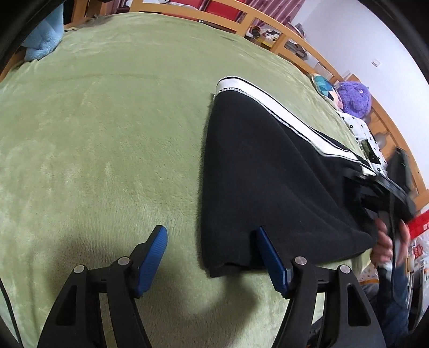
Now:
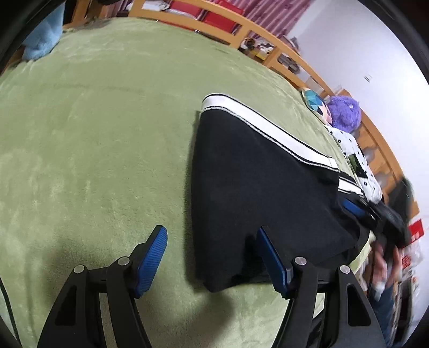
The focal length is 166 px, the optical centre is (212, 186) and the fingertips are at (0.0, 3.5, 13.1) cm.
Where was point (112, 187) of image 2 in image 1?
[135, 168]
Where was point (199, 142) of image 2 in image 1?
[213, 124]
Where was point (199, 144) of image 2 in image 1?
[213, 126]
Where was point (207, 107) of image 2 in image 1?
[223, 89]
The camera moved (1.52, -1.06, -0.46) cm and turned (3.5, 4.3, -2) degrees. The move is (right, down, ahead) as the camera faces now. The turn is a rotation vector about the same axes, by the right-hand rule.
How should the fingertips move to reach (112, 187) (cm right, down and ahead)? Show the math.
Same point in image 1: (135, 168)
Lens distortion: too large to triangulate
Depth by eye ~ 13.2 cm
Right of the camera ~ -9.2 cm
Down from the camera ~ 0.1 cm
Offset = (right, down, depth) - fingertips = (-9.2, 0.1, 13.2) - (0.0, 3.5, 13.1) = (-9.2, -3.4, 0.1) cm
Between the fingers? no
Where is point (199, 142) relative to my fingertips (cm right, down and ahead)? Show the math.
Same point in image 1: (213, 124)
Lens distortion: too large to triangulate
Depth by eye ~ 18.5 cm
Right of the camera ~ -1.5 cm
Down from the camera ~ -5.1 cm
Offset = (right, down, depth) - fingertips = (-1.5, -5.1, 18.5) - (0.0, 3.5, 13.1) = (-1.5, -8.6, 5.4) cm
Between the fingers? no
